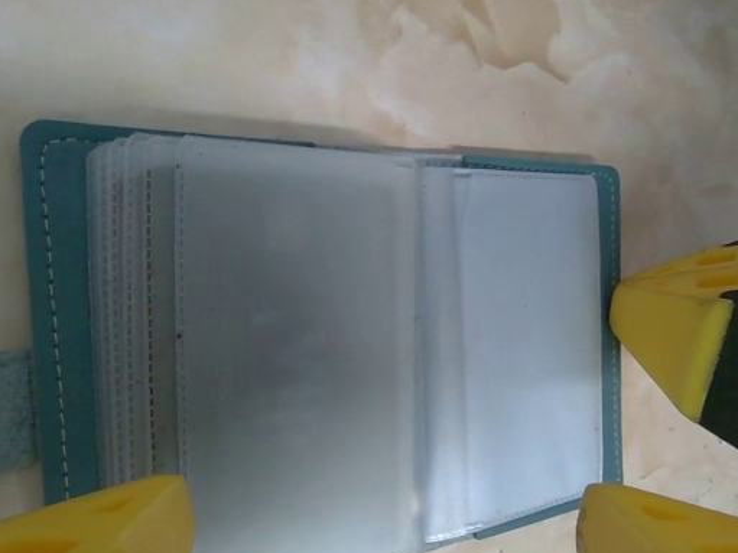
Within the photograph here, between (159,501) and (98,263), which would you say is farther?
(98,263)

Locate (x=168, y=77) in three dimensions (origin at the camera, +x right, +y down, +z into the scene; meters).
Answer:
(-0.041, -0.041, 0.119)

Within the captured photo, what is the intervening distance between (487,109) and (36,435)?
0.13m

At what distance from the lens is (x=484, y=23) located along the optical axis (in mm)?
161

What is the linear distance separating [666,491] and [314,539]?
14.5 cm

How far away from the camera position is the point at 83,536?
70 mm

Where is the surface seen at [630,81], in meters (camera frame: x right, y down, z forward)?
(0.089, -0.066, 0.192)

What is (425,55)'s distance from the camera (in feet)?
0.49

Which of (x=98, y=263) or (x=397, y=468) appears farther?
(x=397, y=468)

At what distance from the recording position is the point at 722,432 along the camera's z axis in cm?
14.0

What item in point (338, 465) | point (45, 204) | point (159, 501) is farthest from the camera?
point (338, 465)

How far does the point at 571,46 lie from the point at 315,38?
8.8cm

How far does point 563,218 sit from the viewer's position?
0.534 feet

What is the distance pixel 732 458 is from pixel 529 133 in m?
0.16

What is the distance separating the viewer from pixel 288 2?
5.21 inches

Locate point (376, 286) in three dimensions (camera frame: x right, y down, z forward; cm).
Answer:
(0.2, 0.2, 13.0)

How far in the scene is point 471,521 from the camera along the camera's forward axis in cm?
14.7

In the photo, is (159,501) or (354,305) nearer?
(159,501)

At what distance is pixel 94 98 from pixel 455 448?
4.44 inches

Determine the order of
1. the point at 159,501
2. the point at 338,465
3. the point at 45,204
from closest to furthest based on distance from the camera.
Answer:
1. the point at 159,501
2. the point at 45,204
3. the point at 338,465

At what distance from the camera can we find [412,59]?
149mm

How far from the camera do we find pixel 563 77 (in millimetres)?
176

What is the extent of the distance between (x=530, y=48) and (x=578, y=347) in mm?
90
